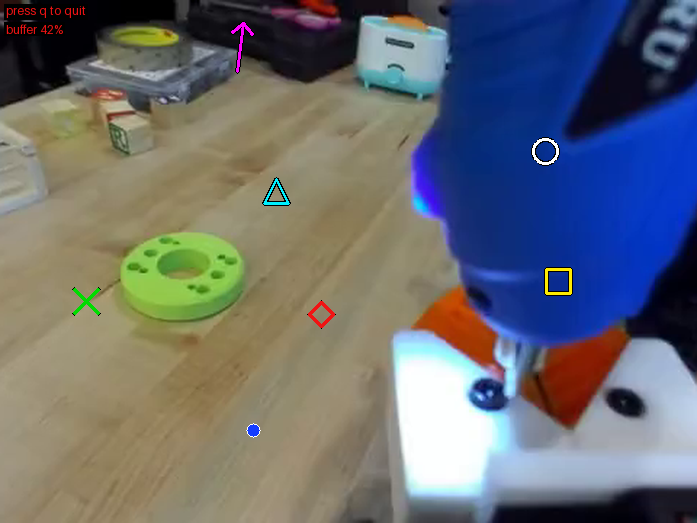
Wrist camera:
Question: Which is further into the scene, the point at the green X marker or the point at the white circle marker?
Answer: The point at the green X marker.

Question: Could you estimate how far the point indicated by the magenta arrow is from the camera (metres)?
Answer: Approx. 0.81 m.

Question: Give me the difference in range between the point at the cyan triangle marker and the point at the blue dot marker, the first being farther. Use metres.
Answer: Approx. 0.23 m.

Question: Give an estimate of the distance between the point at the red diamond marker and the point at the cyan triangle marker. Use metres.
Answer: Approx. 0.19 m.

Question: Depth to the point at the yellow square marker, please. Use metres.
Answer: Approx. 0.09 m.

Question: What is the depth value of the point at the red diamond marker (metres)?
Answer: Approx. 0.41 m.

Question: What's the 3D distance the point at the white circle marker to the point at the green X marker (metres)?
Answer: Approx. 0.39 m.

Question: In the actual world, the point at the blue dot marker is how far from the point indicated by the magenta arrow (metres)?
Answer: Approx. 0.68 m.

